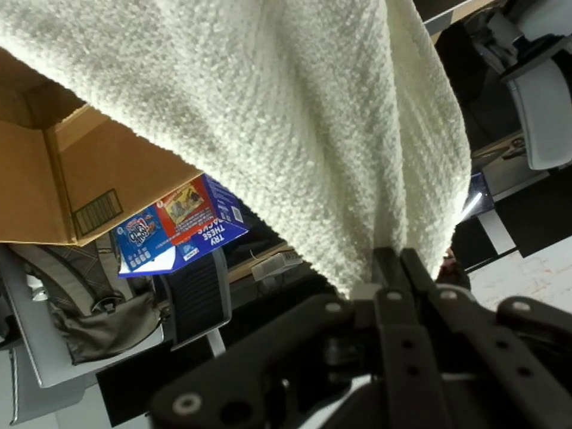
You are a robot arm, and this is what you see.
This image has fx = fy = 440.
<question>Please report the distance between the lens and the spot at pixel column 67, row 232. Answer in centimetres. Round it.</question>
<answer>63 cm</answer>
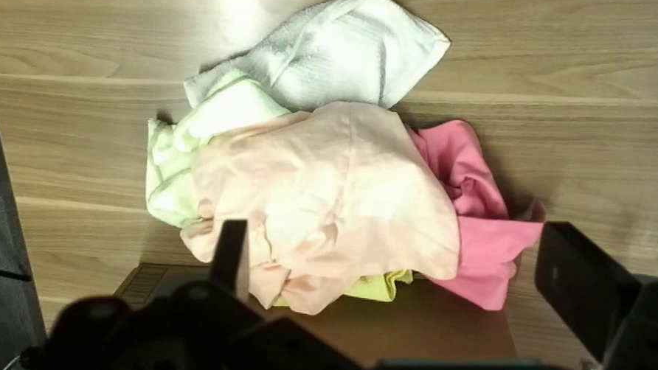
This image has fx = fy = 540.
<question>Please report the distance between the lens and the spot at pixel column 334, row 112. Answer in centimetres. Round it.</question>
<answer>54 cm</answer>
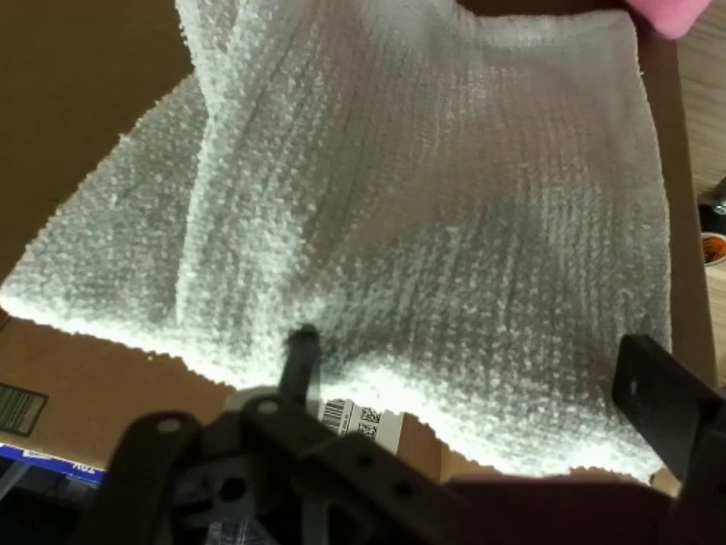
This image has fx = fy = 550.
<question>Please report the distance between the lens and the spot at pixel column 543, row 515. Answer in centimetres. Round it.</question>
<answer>9 cm</answer>
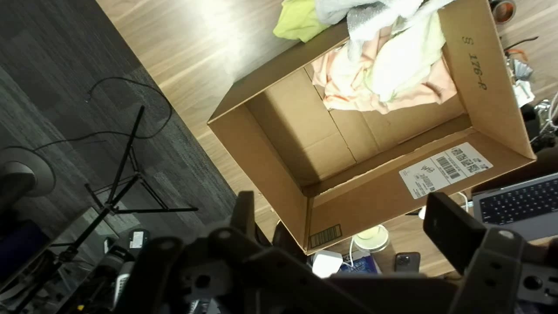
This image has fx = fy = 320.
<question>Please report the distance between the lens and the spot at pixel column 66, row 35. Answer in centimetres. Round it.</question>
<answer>145 cm</answer>
